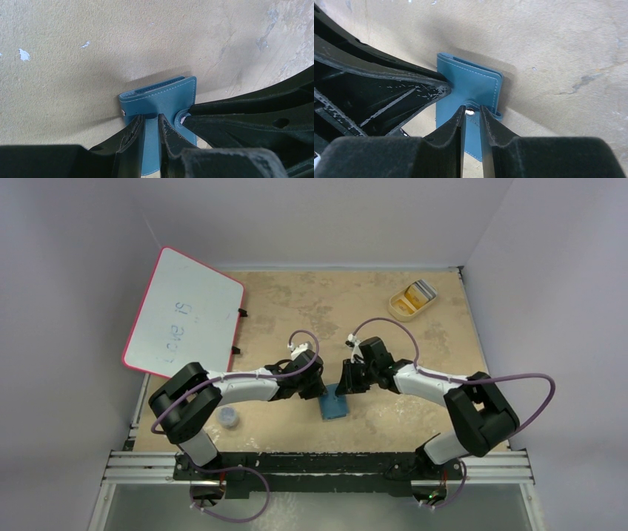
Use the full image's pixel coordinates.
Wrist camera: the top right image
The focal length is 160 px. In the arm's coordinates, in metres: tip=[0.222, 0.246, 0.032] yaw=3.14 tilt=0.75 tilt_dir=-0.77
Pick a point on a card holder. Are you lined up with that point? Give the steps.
Card holder: at (469, 79)
Going straight down, the gripper lands at: (476, 105)
Error right in the picture: about -0.008 m
Error up in the picture: about 0.024 m
Picture right, in the arm's axes = (cos(yaw), sin(yaw)) = (cos(3.14), sin(3.14)) = (-1.000, 0.002)
Picture up, in the arm's axes = (-sin(yaw), cos(yaw)) = (-0.002, -1.000)
Move = error right * picture right + error up * picture up = -0.008 * (-1.000, 0.002) + 0.024 * (-0.002, -1.000) = (0.008, -0.024) m
Goal = tip + move = (0.222, 0.246) + (0.008, -0.024) = (0.230, 0.222) m
Distance to move = sqrt(0.008^2 + (-0.024)^2) = 0.025 m
Lined up (within 0.02 m)? 0.025 >= 0.02, so no
